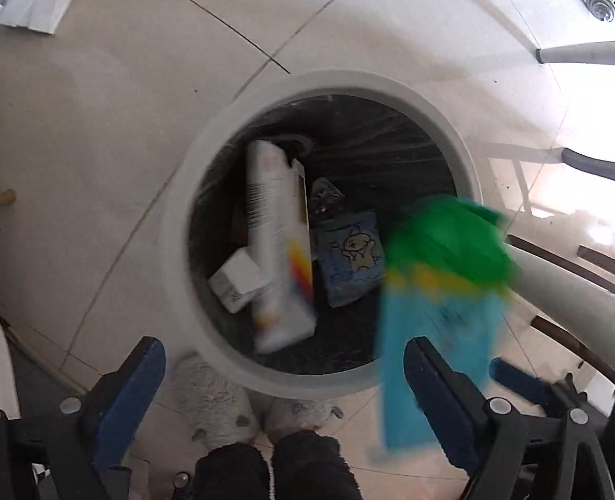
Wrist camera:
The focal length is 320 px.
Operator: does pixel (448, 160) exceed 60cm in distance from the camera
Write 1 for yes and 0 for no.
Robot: 0
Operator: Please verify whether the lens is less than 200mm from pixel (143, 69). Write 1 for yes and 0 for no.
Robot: 0
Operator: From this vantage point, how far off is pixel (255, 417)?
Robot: 52.4cm
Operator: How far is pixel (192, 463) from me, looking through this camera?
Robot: 58.2cm
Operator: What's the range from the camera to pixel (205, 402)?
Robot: 45.6cm
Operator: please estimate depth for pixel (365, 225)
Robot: 33.1cm
